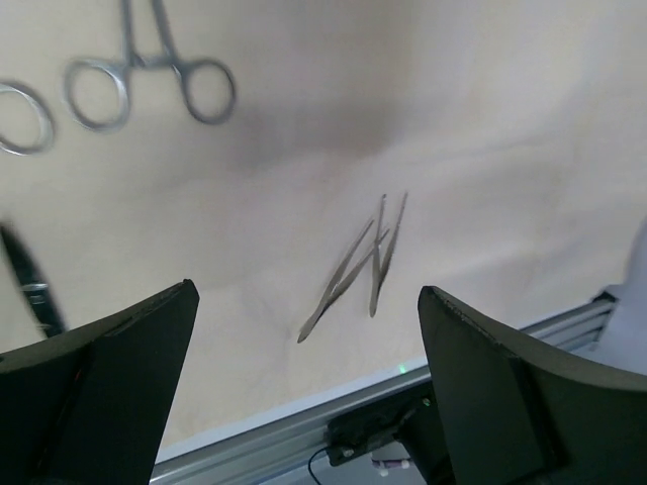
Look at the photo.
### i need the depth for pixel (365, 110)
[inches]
8.3 inches

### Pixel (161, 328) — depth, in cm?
11.8 centimetres

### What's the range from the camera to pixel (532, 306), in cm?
39.1 centimetres

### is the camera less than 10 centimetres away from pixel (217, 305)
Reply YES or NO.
NO

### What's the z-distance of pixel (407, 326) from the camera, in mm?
328 millimetres

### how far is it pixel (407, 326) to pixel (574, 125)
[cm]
19.4 centimetres

